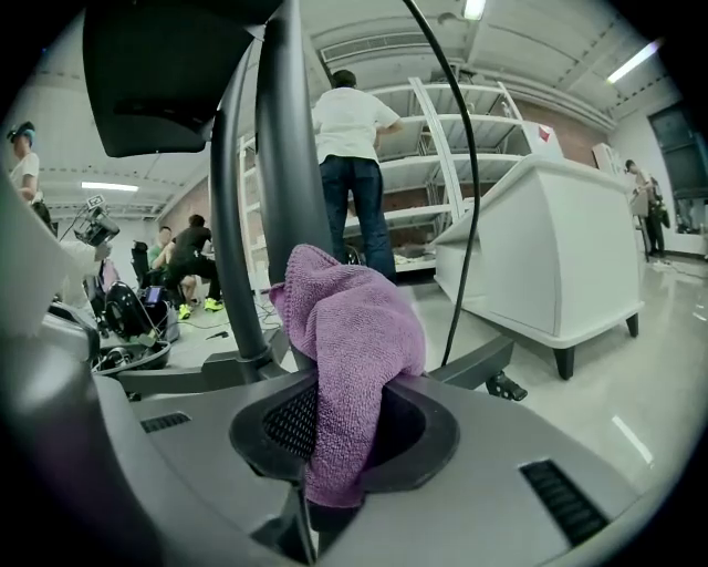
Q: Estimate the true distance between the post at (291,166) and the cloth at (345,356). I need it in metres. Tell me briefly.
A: The distance is about 0.136 metres.
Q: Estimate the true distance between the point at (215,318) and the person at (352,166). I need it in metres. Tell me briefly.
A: The distance is about 1.541 metres.
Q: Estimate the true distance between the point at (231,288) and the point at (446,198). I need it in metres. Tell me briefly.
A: The distance is about 1.586 metres.
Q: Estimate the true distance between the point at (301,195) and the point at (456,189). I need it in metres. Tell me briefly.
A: The distance is about 1.461 metres.
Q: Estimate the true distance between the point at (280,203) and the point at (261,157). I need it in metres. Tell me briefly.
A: The distance is about 0.049 metres.
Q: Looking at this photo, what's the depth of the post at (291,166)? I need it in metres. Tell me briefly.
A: Roughly 0.107 metres from the viewpoint.
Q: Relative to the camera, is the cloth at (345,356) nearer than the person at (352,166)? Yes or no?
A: Yes.
